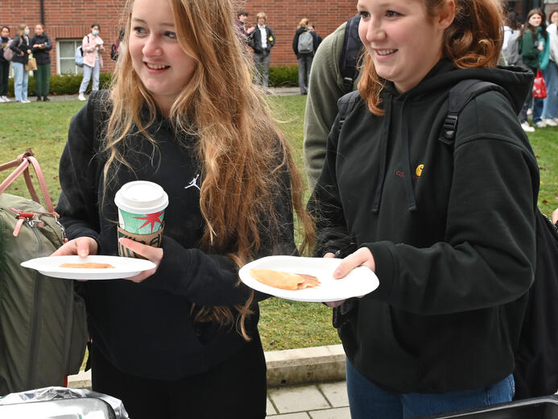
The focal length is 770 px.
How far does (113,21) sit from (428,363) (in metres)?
21.7

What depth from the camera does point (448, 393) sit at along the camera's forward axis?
6.24 feet

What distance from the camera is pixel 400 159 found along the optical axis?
1861 millimetres

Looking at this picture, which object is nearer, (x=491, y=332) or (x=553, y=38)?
(x=491, y=332)

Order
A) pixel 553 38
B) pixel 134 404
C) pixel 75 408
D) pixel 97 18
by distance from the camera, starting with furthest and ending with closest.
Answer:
1. pixel 97 18
2. pixel 553 38
3. pixel 134 404
4. pixel 75 408

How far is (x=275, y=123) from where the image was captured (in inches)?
89.8

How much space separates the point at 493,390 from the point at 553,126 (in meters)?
12.3

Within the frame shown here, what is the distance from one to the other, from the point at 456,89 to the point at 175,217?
2.70 feet

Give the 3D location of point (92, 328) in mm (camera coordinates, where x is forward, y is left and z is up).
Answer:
(2253, 552, -351)

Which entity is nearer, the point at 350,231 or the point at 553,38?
the point at 350,231

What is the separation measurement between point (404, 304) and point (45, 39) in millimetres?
18510

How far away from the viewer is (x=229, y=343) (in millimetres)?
2215

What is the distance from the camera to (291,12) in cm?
2399

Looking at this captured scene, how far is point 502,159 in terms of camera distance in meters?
1.67

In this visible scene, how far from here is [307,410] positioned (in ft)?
12.9

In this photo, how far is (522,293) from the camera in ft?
5.63

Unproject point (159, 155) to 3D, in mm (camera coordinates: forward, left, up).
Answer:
(2118, 331, 151)

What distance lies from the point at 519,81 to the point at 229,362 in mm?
1117

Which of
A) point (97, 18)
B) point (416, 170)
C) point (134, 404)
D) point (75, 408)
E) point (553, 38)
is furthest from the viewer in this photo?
point (97, 18)

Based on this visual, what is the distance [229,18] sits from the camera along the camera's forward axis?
2161 mm

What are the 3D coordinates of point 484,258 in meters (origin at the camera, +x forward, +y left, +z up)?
(1.66, -0.44, -0.10)

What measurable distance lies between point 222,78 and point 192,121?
15 centimetres

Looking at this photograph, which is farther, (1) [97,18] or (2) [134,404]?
(1) [97,18]
